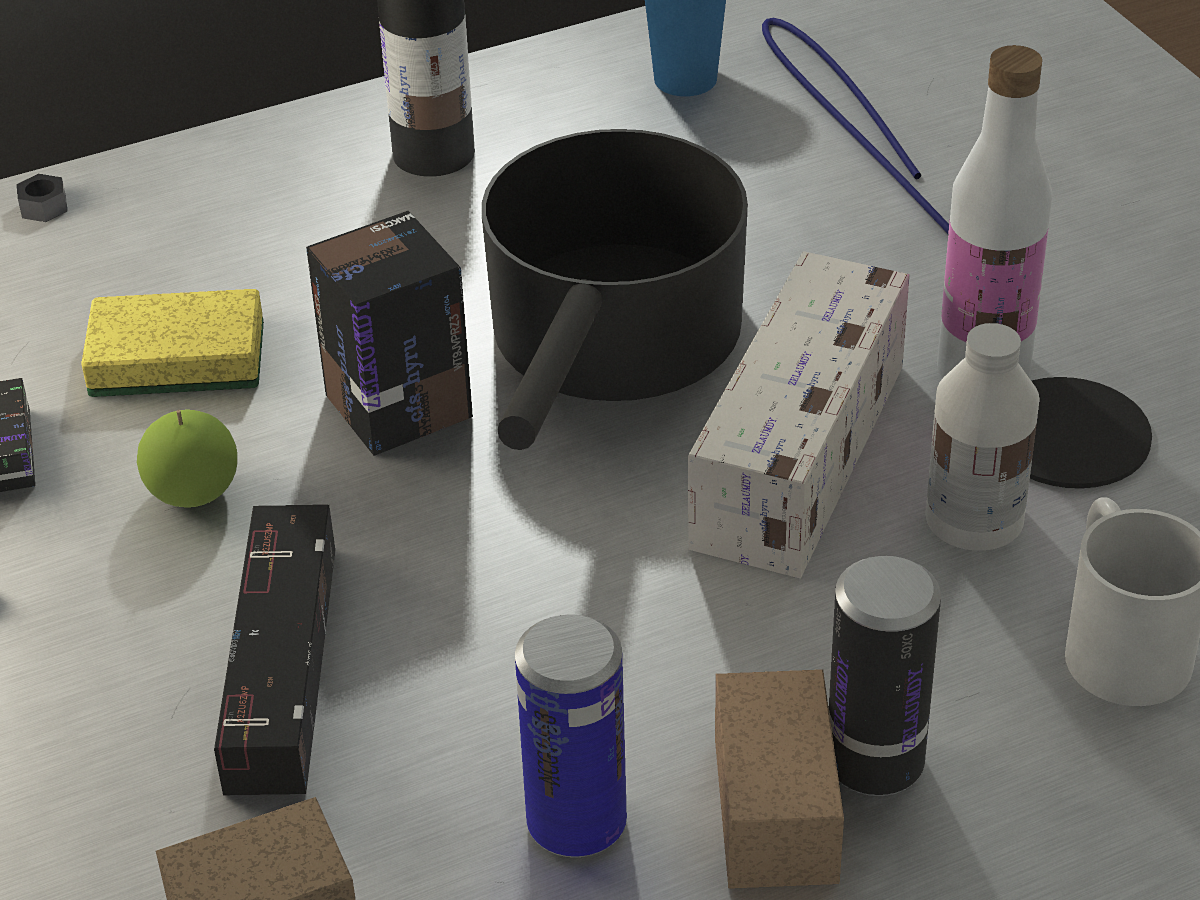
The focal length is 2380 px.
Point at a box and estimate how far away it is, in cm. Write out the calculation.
Location: (276, 652)
Endpoints: (231, 644), (322, 655)
Span in the image = √((322 - 231)² + (655 - 644)²) = 92 px
Physical span ≈ 5.0 cm
Distance = focal length · physical span / span in the image = 2380 · 5.0 / 92 = 129.3 cm
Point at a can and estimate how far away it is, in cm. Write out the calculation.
Location: (882, 673)
Endpoints: (831, 672), (932, 679)
Span in the image = √((932 - 831)² + (679 - 672)²) = 101 px
Physical span ≈ 5.1 cm
Distance = focal length · physical span / span in the image = 2380 · 5.1 / 101 = 120.2 cm
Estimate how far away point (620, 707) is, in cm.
119.0
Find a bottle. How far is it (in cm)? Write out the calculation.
Location: (998, 216)
Endpoints: (951, 208), (1049, 217)
Span in the image = √((1049 - 951)² + (217 - 208)²) = 98 px
Physical span ≈ 5.8 cm
Distance = focal length · physical span / span in the image = 2380 · 5.8 / 98 = 140.9 cm
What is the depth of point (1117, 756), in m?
1.288
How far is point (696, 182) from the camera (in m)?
1.582
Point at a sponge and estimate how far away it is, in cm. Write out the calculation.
Location: (173, 343)
Endpoints: (84, 347), (262, 337)
Span in the image = √((262 - 84)² + (347 - 337)²) = 178 px
Physical span ≈ 11.4 cm
Distance = focal length · physical span / span in the image = 2380 · 11.4 / 178 = 152.4 cm
